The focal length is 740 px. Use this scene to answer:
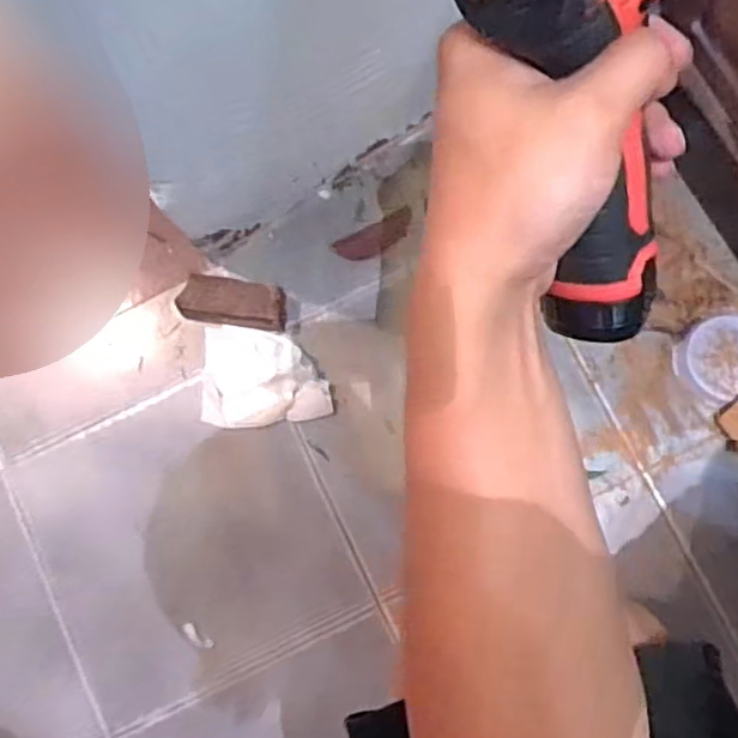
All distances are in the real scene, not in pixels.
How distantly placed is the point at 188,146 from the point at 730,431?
0.588 m

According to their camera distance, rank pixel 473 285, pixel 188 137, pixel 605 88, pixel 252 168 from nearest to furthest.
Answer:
1. pixel 605 88
2. pixel 473 285
3. pixel 188 137
4. pixel 252 168

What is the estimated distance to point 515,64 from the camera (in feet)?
0.876

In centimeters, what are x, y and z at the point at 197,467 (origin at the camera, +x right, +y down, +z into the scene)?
(-16.6, 9.6, 71.6)

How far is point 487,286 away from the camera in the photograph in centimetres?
27.3

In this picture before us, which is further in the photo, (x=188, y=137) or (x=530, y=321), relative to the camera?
(x=188, y=137)

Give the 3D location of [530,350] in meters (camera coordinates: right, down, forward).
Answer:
(0.064, -0.007, 0.294)

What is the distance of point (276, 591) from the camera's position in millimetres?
758

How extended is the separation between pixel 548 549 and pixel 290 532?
507 millimetres

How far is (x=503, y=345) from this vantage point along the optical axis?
28.4 centimetres

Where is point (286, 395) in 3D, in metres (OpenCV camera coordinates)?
(-0.088, 0.029, 0.790)

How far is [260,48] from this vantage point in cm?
59.4

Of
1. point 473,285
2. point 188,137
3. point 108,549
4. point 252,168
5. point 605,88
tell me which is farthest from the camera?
point 108,549

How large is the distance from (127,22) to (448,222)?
0.333 m

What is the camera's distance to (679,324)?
784 mm

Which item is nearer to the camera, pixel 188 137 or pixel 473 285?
pixel 473 285

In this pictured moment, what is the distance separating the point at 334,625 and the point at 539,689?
51.4 cm

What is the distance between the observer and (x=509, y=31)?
0.850 feet

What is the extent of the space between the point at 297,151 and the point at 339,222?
117 mm

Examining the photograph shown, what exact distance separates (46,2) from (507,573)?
1.339 feet

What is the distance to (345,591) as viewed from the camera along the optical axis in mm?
780

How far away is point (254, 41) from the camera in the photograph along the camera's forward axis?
1.916ft

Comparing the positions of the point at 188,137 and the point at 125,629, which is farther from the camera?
the point at 125,629
